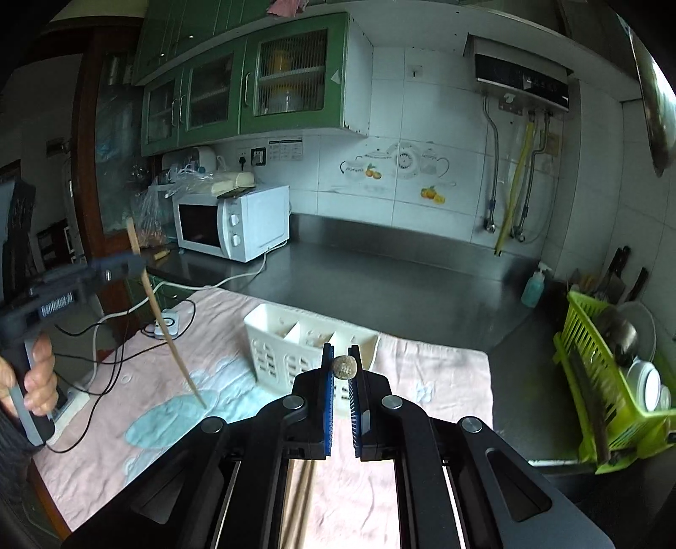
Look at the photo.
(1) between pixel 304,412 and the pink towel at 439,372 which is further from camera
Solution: pink towel at 439,372
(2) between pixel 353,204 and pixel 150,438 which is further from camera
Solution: pixel 353,204
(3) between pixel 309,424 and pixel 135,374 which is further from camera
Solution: pixel 135,374
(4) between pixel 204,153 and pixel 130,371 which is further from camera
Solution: pixel 204,153
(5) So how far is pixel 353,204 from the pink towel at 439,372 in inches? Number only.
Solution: 30.6
